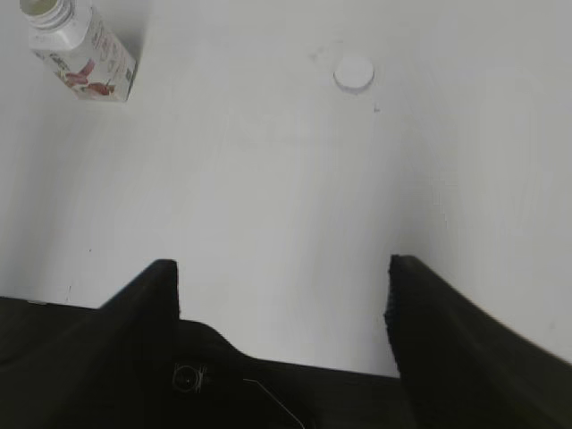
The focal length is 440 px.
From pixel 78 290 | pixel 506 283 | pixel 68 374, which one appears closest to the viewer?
pixel 68 374

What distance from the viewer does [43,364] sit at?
7.3 cm

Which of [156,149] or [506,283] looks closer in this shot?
[506,283]

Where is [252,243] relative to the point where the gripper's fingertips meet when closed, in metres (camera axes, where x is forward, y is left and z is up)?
(0.298, 0.033, -0.018)

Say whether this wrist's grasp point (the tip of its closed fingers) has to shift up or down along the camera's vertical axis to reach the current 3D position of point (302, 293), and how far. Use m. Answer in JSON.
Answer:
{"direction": "down", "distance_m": 0.062}

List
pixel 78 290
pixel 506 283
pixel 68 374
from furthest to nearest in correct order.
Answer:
1. pixel 78 290
2. pixel 506 283
3. pixel 68 374

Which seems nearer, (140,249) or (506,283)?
(506,283)

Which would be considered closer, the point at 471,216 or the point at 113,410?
the point at 113,410

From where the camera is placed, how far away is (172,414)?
0.385 meters

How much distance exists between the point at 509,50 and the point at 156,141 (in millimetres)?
374

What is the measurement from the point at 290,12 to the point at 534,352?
479 mm

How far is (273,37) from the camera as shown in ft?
1.592

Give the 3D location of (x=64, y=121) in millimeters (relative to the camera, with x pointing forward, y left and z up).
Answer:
(484, 244, 84)

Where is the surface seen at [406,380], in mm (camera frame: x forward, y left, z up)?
(106, -28, -44)

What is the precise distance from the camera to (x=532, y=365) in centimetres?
7.1

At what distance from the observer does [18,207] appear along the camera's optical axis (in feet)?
1.503

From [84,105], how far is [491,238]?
0.439m

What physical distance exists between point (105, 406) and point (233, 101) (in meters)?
0.416

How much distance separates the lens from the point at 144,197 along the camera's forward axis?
446mm

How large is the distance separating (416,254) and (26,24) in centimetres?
52.2

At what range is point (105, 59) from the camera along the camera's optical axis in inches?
17.02

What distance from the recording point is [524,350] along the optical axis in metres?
0.076

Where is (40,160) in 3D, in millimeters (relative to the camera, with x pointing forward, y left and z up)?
(472, 264, 40)

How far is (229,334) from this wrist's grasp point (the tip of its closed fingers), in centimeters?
29.6

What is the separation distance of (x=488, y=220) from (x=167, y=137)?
326 millimetres

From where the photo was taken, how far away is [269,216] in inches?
16.72

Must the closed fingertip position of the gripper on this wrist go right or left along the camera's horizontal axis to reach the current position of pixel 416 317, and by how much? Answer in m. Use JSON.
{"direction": "right", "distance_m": 0.030}
